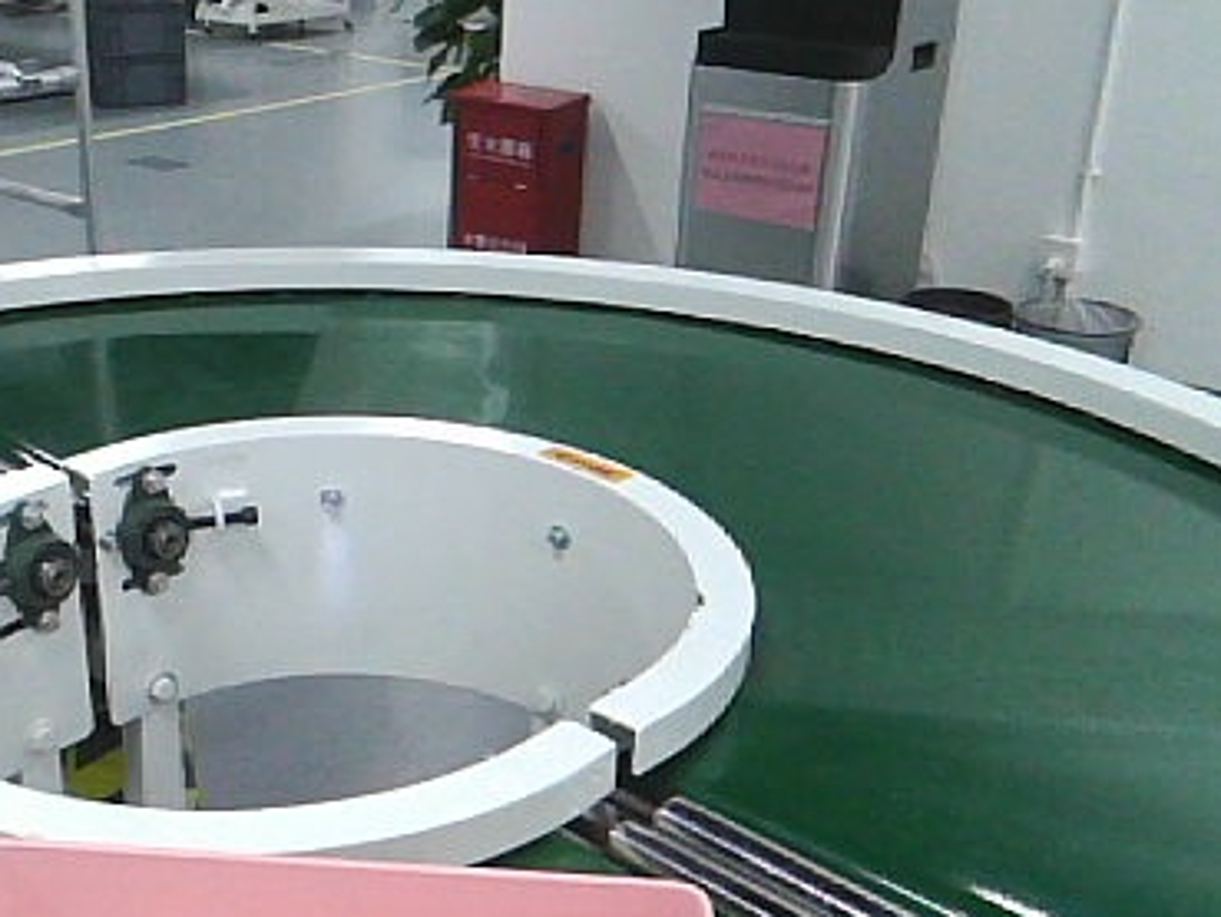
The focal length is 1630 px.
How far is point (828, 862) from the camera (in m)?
0.90
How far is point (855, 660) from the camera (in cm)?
108.4
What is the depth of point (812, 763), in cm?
97.3
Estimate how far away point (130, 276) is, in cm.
178.7
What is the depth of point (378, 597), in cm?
140.2
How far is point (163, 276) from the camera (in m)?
1.79
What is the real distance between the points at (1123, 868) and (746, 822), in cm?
20.2
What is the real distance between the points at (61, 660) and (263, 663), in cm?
19.9
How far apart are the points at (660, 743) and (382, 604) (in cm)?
50.3
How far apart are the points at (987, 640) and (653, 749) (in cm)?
31.5
